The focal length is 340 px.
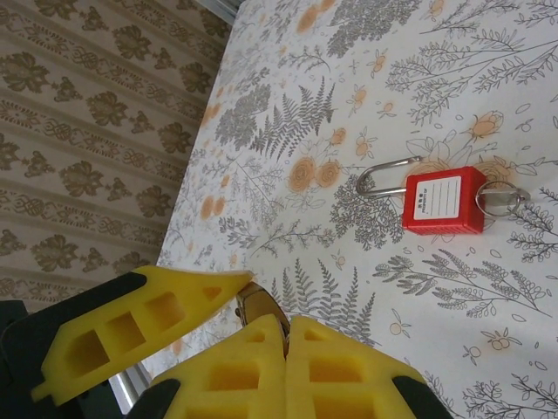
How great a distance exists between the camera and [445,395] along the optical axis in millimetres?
198

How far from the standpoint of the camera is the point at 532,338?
0.175 meters

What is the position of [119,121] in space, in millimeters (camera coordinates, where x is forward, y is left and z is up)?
(656, 315, 170)

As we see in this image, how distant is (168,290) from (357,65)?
12.54 inches

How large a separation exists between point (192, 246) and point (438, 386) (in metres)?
0.406

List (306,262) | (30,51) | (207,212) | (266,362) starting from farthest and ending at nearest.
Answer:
(30,51) > (207,212) > (306,262) > (266,362)

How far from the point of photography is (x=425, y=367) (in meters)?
0.212

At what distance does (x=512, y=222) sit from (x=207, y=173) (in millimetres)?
458

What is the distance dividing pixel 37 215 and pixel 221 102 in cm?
37.9

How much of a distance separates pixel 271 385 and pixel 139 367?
0.596 meters

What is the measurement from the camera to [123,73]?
0.655 metres

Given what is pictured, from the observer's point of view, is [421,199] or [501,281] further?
[421,199]

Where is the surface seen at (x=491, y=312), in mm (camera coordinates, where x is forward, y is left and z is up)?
(192, -120, -59)

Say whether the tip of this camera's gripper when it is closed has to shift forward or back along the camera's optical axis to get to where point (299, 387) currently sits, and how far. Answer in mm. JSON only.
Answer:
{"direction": "back", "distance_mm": 32}

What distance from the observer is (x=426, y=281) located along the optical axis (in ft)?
0.745

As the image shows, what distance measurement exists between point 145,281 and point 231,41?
672 millimetres

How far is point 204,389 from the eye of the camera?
6.3cm

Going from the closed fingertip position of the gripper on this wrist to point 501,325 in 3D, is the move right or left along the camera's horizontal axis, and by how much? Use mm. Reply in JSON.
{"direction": "right", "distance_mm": 121}

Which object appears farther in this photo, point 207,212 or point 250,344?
point 207,212

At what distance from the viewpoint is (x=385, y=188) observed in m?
0.270

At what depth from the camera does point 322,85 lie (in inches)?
15.24

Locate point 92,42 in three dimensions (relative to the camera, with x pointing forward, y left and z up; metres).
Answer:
(0.622, 0.349, 0.308)

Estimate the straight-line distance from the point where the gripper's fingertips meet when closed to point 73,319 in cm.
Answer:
6.1

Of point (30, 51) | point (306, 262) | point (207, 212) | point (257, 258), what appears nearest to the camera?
point (306, 262)

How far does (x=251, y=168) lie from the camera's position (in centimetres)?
45.8

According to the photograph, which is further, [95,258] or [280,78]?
[95,258]

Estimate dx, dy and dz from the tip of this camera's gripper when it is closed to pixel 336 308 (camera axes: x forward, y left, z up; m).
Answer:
(0.186, -0.044, -0.046)
